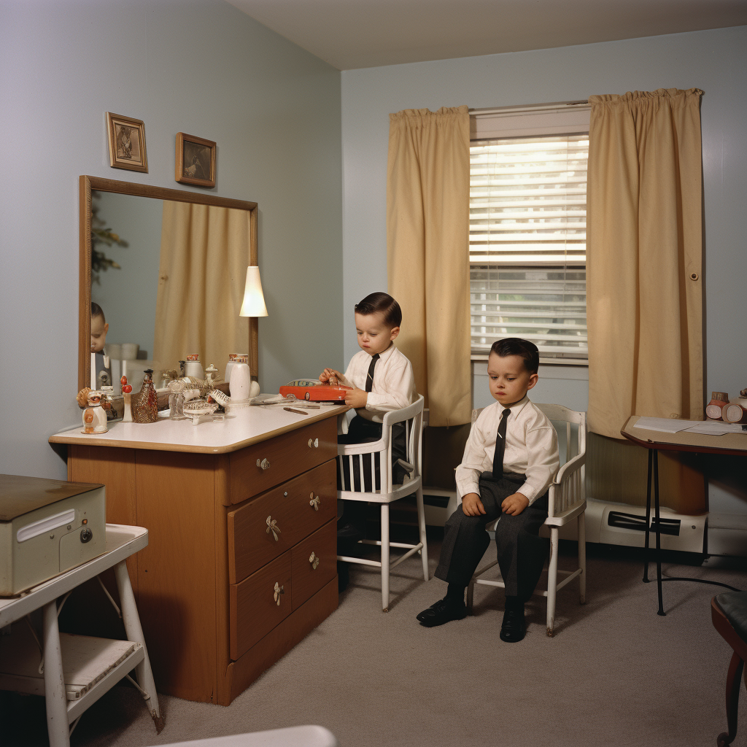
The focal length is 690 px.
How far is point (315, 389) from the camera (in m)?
2.783
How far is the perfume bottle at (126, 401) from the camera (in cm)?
227.7
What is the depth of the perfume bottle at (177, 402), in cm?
237.5
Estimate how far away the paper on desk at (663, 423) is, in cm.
280.5
